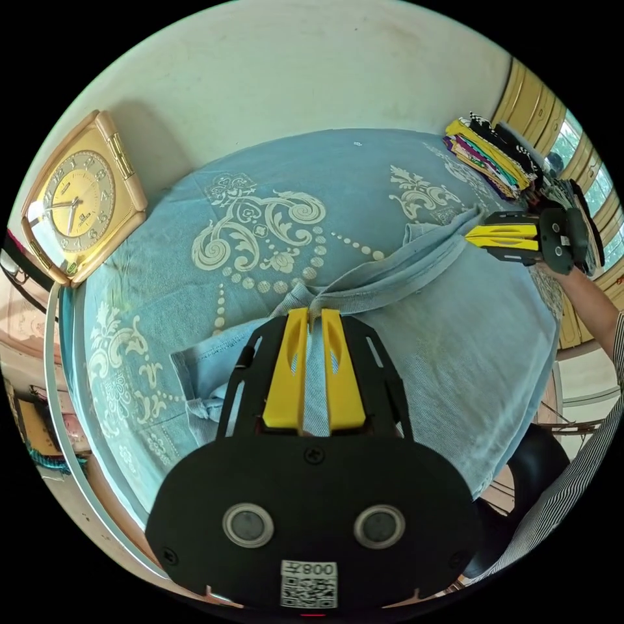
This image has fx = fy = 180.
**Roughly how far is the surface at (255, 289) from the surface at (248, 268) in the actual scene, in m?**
0.040m

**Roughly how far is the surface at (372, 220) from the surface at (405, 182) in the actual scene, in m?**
0.202m

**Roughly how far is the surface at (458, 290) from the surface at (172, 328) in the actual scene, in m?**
0.484m

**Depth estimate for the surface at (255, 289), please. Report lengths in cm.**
26.2cm

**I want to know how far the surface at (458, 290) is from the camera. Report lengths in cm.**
25.9cm

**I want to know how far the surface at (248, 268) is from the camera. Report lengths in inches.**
10.7in

